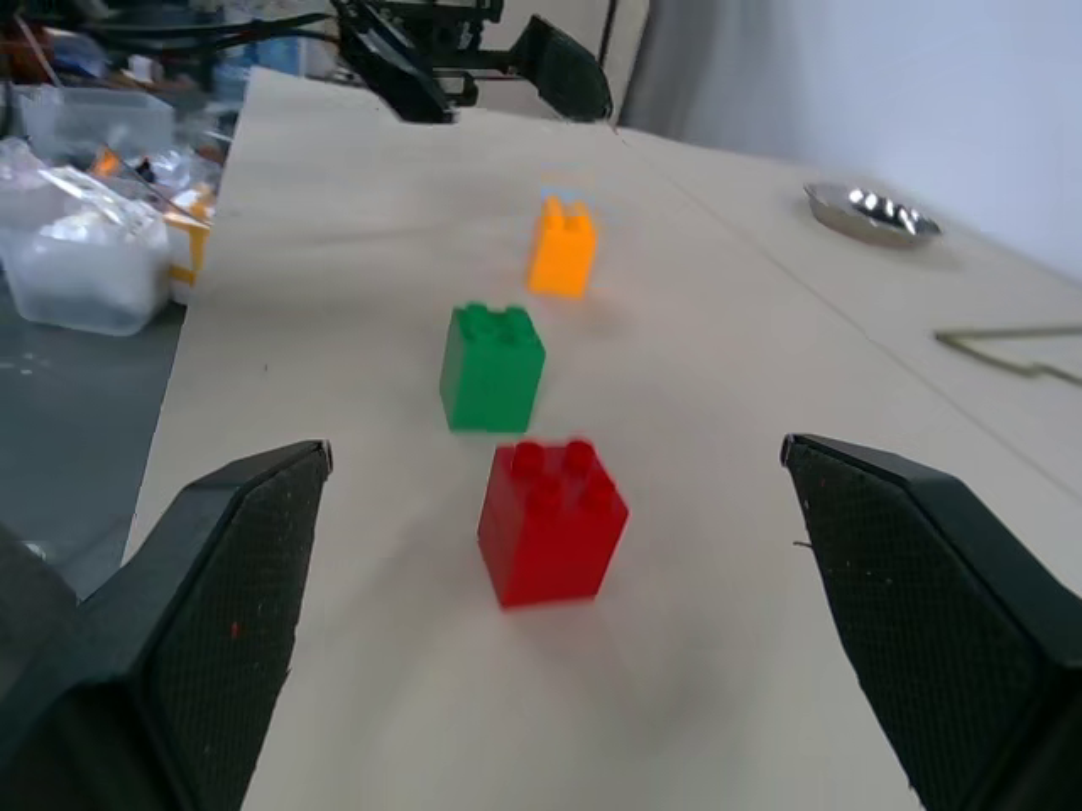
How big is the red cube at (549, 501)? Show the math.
Real size ≈ 4.8 cm
Edge pixels: (541, 442), (563, 601)
Apparent size = √((563 − 541)² + (601 − 442)²) = 161 px
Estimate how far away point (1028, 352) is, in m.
0.468
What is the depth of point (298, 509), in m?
0.088
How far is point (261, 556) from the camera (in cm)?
7.6
